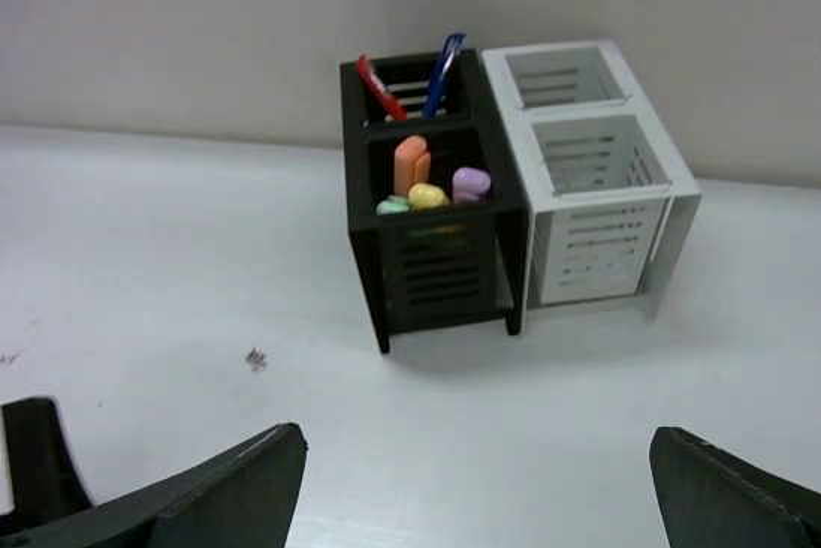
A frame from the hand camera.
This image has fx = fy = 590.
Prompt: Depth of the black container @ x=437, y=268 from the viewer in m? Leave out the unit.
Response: 0.397

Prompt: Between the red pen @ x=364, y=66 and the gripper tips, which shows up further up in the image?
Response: The red pen @ x=364, y=66.

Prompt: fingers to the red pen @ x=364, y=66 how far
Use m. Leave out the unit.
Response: 0.386

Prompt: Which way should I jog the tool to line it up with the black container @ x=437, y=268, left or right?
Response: left

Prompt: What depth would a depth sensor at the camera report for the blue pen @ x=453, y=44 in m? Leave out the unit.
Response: 0.441

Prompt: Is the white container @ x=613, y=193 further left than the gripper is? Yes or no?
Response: No.

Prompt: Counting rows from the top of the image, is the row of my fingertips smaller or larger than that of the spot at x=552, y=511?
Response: Smaller.

